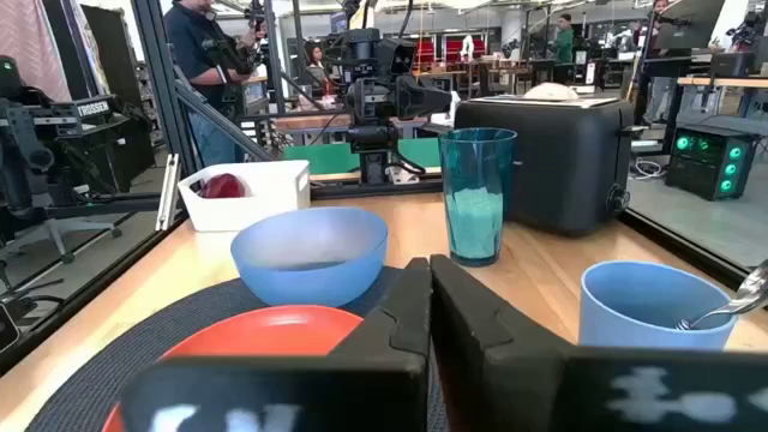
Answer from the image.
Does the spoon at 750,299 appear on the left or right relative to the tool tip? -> Right, judging by the image.
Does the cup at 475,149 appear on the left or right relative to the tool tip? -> Right, judging by the image.
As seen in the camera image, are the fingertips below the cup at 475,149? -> Yes.
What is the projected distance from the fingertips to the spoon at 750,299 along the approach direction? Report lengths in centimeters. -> 7.8cm along the approach axis.
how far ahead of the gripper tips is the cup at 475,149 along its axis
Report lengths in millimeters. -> The cup at 475,149 is 319mm ahead.
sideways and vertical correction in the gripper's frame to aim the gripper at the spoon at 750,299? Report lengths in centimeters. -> It's 18.2cm to the right and 5.8cm down.
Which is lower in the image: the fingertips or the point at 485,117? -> The fingertips are lower in the image.
